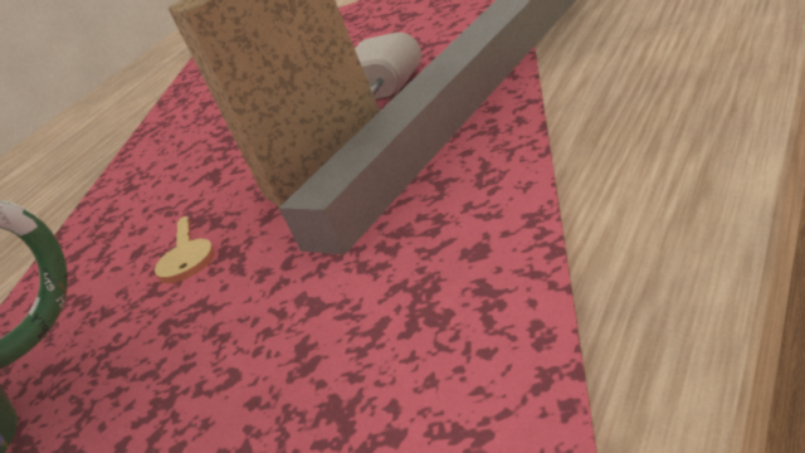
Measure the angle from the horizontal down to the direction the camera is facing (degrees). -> 29°
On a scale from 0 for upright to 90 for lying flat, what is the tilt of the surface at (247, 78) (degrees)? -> 0°
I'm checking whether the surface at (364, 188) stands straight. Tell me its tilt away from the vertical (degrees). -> 0°
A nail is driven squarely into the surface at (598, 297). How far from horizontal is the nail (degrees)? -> 90°
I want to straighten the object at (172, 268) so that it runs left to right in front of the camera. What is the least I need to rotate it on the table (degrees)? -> 67°
